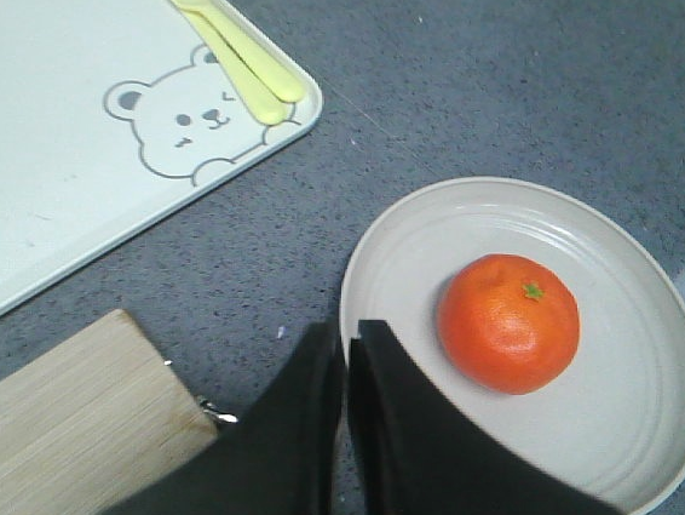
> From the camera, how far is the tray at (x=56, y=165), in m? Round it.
0.36 m
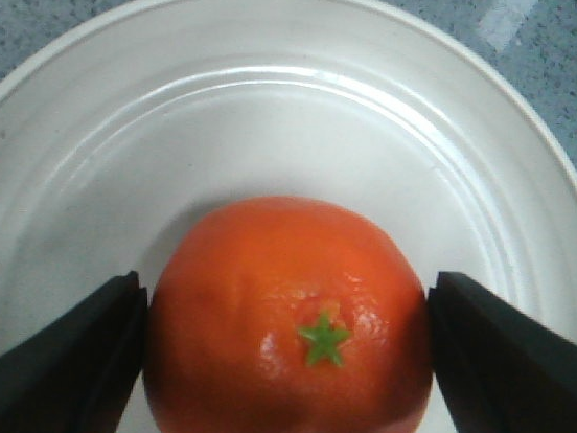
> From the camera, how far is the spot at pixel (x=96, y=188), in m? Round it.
0.16 m
